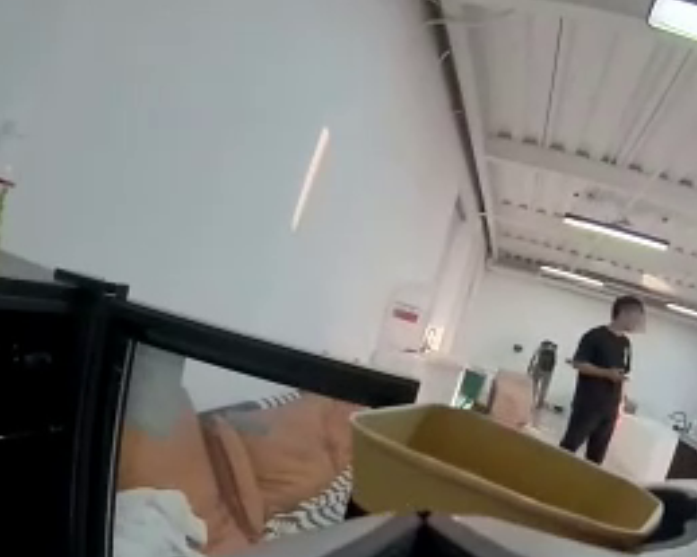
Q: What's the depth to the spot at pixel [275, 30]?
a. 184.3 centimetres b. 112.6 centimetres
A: b
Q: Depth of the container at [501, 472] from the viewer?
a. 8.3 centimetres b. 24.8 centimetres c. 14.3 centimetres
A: b
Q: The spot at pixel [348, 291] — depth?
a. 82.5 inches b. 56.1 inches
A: a
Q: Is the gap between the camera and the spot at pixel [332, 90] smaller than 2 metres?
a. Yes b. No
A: a
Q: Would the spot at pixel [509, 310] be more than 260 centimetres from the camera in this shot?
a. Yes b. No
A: a
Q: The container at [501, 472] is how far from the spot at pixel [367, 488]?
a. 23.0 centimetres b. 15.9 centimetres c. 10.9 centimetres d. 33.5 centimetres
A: c
